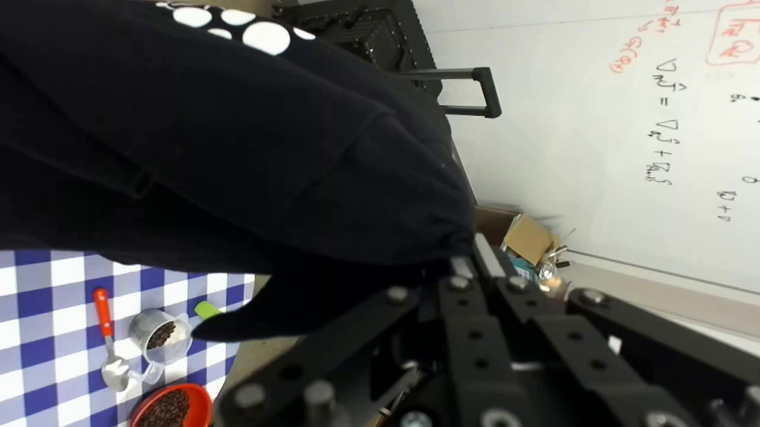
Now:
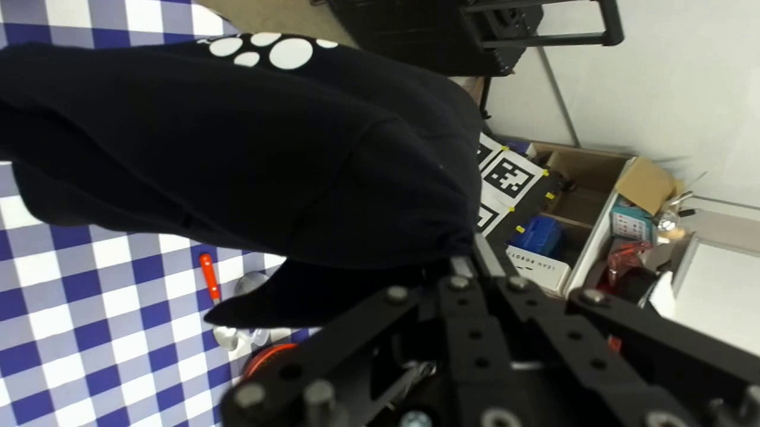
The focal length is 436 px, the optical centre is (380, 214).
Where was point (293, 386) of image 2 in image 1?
on the gripper
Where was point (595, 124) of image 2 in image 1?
[488, 184]
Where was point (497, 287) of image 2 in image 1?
on the gripper
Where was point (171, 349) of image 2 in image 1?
[52, 390]
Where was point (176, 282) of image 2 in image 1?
[64, 317]
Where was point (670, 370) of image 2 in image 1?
on the gripper
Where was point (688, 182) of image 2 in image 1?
[562, 237]
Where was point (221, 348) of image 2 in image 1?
[108, 389]
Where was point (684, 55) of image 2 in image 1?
[553, 131]
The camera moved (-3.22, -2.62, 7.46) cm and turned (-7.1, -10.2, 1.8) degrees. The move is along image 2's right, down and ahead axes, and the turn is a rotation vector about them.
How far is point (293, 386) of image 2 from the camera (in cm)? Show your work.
Match in image 1: it moves with the camera, so can't triangulate
Depth by eye ≈ 8.8 cm
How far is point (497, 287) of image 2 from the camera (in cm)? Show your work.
Match in image 1: it moves with the camera, so can't triangulate
Depth by eye ≈ 13.2 cm
